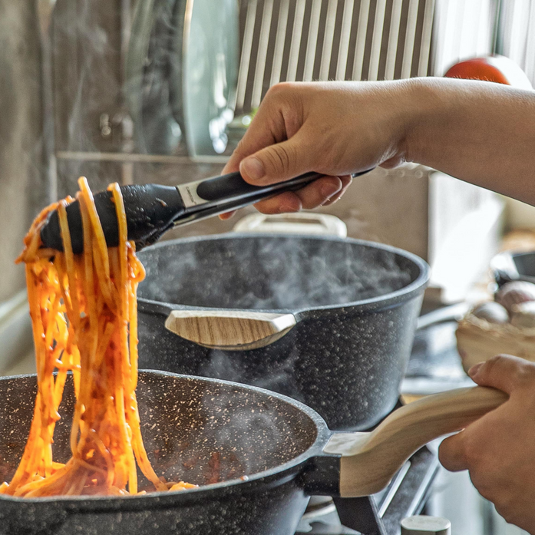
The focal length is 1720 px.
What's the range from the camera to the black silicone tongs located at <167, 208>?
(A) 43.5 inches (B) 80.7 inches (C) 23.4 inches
A
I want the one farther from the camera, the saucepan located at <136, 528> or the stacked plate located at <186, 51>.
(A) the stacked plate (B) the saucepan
A
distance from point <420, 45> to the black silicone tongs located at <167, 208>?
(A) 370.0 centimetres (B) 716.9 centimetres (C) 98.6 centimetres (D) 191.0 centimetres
C
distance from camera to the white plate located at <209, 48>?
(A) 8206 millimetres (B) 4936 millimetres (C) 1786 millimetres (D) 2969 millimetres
C
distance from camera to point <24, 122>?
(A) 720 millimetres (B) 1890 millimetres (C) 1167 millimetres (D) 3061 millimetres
B
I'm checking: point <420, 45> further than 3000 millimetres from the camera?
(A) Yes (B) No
B
